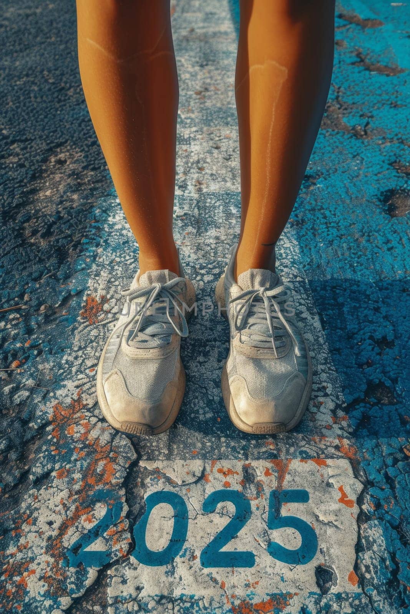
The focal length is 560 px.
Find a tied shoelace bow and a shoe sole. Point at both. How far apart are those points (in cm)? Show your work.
Tied shoelace bow: at (264, 315), depth ≈ 68.6 cm
Shoe sole: at (230, 399), depth ≈ 66.0 cm
Offset across the image ≈ 10.7 cm
Depth offset = 68.6 − 66.0 = 2.6 cm
Straight-line distance = √(offset across the image² + depth offset²) = √(10.7² + 2.6²) = 11.0 cm
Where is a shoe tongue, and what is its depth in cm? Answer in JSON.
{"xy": [152, 278], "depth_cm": 69.4}
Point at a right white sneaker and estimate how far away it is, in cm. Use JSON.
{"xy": [263, 352], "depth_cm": 67.0}
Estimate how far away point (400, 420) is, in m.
0.664
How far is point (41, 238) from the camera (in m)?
0.900
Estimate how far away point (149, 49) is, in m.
0.565
